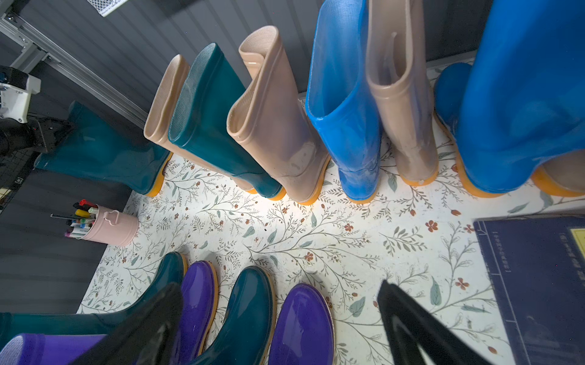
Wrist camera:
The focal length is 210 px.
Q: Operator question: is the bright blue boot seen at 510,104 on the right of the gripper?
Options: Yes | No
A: Yes
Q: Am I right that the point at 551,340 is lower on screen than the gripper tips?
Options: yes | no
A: yes
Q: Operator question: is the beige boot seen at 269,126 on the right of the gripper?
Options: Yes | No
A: No
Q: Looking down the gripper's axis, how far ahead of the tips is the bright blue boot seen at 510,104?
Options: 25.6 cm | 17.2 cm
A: 17.2 cm
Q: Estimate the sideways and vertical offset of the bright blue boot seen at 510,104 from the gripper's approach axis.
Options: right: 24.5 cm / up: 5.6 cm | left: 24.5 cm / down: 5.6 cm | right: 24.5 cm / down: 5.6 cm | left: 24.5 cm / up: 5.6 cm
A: right: 24.5 cm / up: 5.6 cm
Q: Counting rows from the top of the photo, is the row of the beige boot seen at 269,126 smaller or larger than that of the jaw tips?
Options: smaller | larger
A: smaller
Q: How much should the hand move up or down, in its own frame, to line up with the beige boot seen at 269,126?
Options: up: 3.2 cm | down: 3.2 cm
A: up: 3.2 cm
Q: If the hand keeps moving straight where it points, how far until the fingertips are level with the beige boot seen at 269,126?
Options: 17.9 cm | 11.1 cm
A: 17.9 cm
